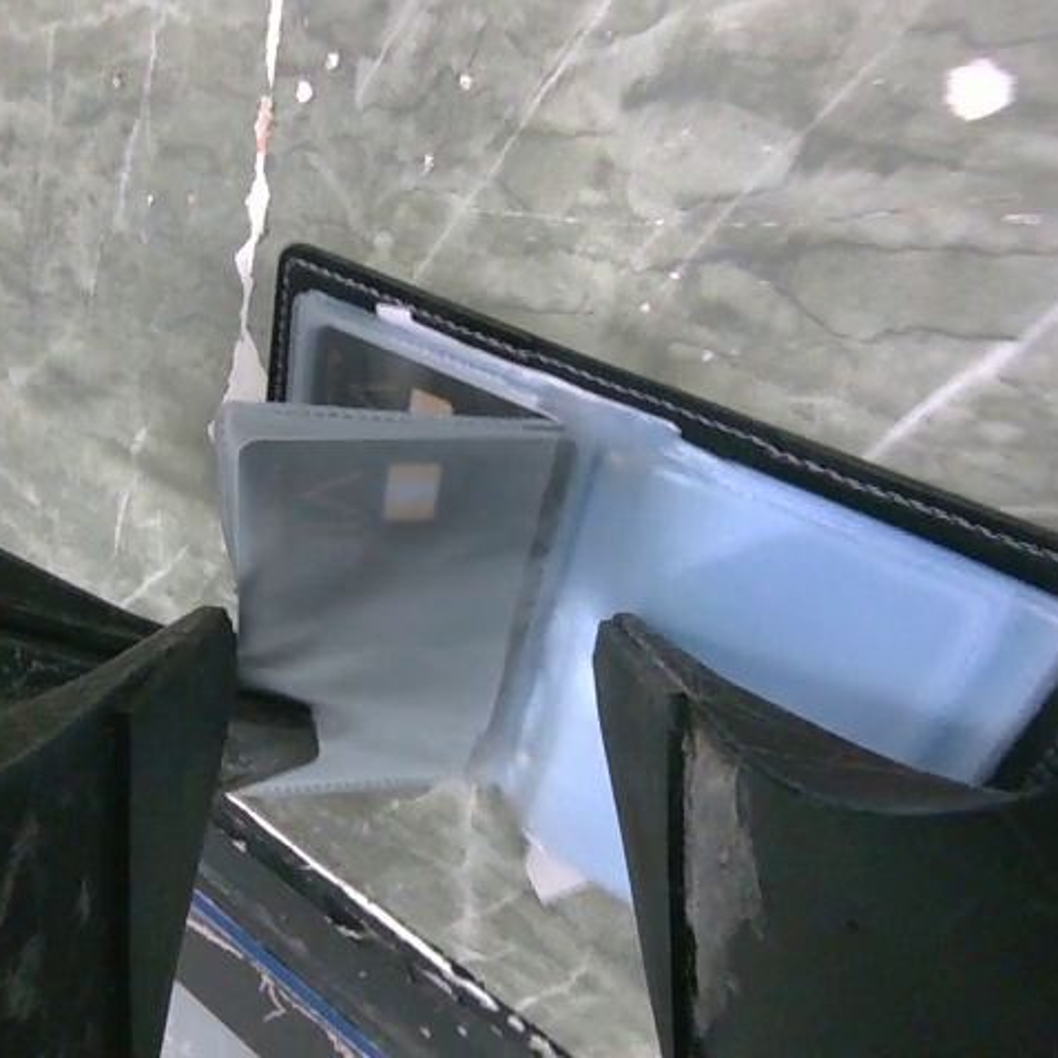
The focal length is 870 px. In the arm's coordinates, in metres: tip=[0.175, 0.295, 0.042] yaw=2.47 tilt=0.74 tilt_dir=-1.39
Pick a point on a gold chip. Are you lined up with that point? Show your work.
Gold chip: pixel (412, 488)
Spot straight below the gripper: (472, 590)
Offset right in the picture ~ -0.003 m
Offset up in the picture ~ 0.023 m
Picture right, in the arm's axes = (cos(yaw), sin(yaw)) = (cos(2.47), sin(2.47)) = (-0.783, 0.622)
Picture up, in the arm's axes = (-sin(yaw), cos(yaw)) = (-0.622, -0.783)
Move = offset right * picture right + offset up * picture up = -0.003 * (-0.783, 0.622) + 0.023 * (-0.622, -0.783) = (-0.012, -0.020) m
New position = tip + move = (0.175, 0.295) + (-0.012, -0.020) = (0.163, 0.275) m
Distance to move = sqrt((-0.012)**2 + (-0.020)**2) = 0.023 m
Lined up (within 0.02 m)? 0.023 >= 0.02, so no
